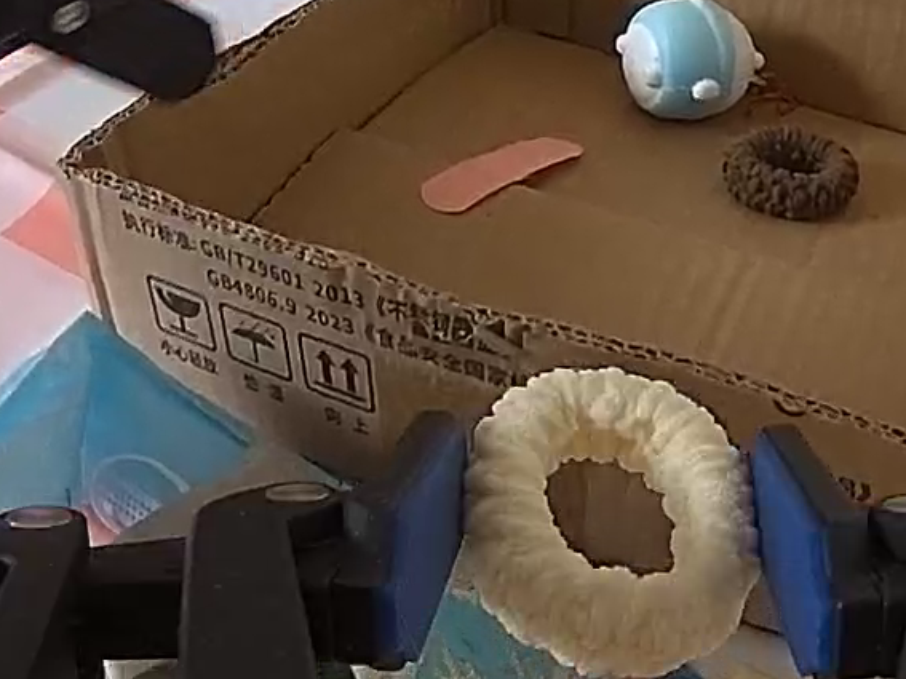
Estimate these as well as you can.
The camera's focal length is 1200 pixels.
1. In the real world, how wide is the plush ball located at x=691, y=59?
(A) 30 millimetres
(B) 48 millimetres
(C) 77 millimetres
B
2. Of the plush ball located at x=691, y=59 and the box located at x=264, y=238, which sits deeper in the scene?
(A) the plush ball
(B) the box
A
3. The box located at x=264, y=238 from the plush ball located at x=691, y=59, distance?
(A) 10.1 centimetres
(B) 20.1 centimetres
B
